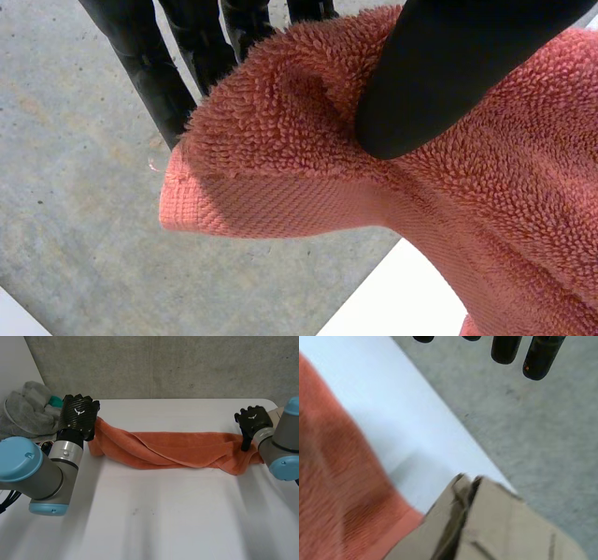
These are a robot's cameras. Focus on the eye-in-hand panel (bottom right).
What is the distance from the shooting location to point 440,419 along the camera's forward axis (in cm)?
48.0

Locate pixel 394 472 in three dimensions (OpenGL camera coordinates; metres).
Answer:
(-0.052, -0.024, -0.277)

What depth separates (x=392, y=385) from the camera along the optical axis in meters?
0.406

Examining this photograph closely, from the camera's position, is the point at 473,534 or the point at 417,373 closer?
the point at 473,534

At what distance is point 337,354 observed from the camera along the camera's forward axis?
12.76 inches

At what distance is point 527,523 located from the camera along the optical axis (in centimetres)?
28.2

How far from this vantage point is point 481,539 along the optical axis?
199 mm

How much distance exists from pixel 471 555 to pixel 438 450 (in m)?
0.221

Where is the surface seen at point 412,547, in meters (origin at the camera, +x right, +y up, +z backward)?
(-0.026, -0.072, -0.209)

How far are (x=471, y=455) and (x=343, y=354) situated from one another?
0.851 feet

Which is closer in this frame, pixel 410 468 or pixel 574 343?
pixel 410 468

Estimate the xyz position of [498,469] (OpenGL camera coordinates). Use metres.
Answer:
(0.097, -0.042, -0.586)

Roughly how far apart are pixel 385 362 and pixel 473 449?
21.3cm

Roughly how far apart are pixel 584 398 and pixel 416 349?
0.307 metres

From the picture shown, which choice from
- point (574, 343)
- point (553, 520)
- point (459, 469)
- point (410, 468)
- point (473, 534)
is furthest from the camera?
point (553, 520)

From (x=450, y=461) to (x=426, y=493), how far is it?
111 mm

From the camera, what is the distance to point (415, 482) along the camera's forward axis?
0.973ft

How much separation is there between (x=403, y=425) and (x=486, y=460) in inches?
9.25

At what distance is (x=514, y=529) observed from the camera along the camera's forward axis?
253 mm

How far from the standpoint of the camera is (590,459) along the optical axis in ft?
1.782

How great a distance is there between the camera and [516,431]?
55.5 centimetres

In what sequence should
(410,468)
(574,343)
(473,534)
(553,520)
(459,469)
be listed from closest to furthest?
1. (473,534)
2. (410,468)
3. (459,469)
4. (574,343)
5. (553,520)
